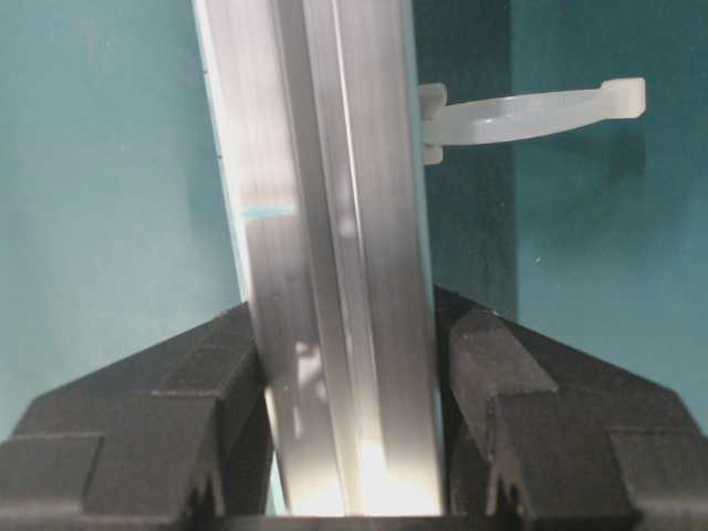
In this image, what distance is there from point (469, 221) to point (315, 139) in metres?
0.07

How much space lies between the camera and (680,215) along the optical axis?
0.553ft

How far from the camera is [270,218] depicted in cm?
10.6

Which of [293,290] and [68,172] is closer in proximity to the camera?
[293,290]

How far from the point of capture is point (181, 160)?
170 mm

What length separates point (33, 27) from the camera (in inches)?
6.24

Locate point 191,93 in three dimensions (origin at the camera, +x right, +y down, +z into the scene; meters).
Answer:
(-0.036, -0.041, 0.163)

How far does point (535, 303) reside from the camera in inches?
7.03

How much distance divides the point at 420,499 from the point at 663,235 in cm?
9.4

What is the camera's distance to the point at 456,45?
15.4cm

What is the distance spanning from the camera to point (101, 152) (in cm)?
17.0

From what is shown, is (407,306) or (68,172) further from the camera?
(68,172)

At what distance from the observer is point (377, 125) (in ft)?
0.34

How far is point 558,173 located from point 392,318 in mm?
75

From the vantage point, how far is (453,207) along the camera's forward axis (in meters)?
0.17

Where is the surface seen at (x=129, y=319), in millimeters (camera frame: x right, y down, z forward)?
(-57, 11, 188)

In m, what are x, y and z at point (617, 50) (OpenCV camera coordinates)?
(0.057, -0.048, 0.154)

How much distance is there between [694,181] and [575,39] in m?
0.04

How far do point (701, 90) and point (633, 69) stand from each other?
0.67 inches

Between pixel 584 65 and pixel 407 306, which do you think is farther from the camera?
pixel 584 65

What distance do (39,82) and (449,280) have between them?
106 millimetres
